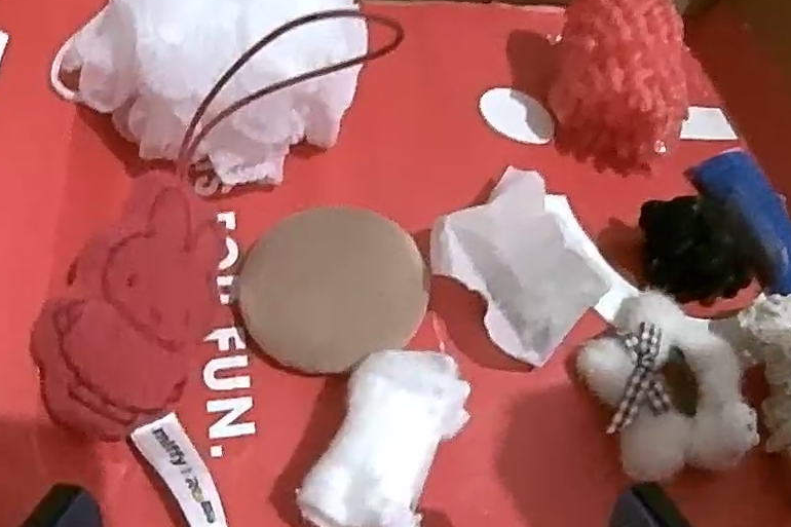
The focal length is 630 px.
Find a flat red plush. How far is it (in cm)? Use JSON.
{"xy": [122, 318], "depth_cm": 14.5}
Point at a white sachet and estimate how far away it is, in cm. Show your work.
Position in the image: (518, 267)
Edge pixels: (476, 206), (571, 330)
Size in the image = √((571 − 476)² + (330 − 206)²) = 156 px
Actual size ≈ 4.7 cm
Depth = focal length × actual size ÷ size in the image = 630 × 4.7 ÷ 156 = 19.0 cm
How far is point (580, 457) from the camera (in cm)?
16.9
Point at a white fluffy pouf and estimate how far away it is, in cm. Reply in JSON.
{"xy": [220, 51], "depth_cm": 16.3}
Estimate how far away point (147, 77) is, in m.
0.164
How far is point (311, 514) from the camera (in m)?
0.142
